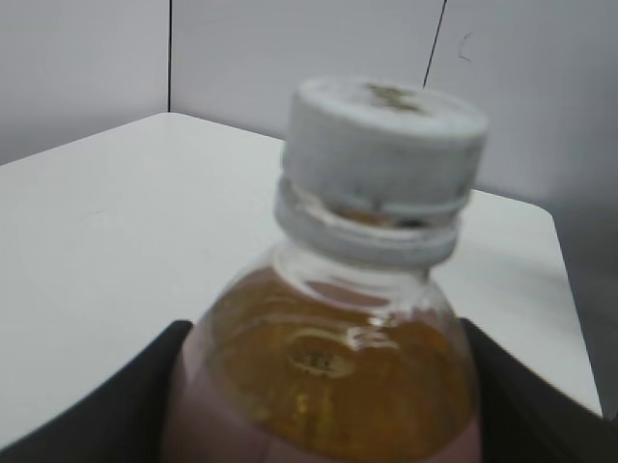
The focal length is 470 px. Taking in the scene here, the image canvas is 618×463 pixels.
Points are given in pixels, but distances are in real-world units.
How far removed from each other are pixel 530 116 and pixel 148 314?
0.478 m

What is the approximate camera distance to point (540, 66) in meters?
0.540

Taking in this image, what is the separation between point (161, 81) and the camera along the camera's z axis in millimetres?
710

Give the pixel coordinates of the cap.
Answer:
[386,149]

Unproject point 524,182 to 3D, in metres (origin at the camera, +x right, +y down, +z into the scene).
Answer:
(0.270, -0.041, 0.598)

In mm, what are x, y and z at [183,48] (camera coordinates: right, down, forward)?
(-179, -239, 684)

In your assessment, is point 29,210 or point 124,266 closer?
point 124,266

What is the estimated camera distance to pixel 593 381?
33.8cm

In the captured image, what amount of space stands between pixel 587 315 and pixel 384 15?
0.467 m

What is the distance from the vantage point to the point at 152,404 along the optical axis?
0.293ft

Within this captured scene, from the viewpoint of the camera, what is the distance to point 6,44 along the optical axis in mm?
523

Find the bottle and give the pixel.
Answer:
(328, 377)

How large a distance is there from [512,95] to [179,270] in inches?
16.95

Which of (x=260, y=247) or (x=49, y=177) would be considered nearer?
(x=260, y=247)

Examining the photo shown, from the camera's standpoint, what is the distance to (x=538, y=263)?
0.473 metres

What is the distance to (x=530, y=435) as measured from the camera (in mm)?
75

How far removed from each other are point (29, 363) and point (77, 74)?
442 millimetres

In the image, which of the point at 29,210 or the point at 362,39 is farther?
the point at 362,39

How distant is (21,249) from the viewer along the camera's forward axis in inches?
14.66
